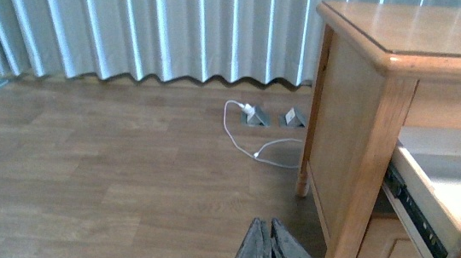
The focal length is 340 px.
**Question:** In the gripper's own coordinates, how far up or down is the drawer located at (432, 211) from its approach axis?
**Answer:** Move 16.3 cm down.

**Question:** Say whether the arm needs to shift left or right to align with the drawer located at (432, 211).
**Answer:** Should be right.

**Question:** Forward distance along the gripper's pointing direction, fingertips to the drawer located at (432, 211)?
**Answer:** About 21.8 cm.

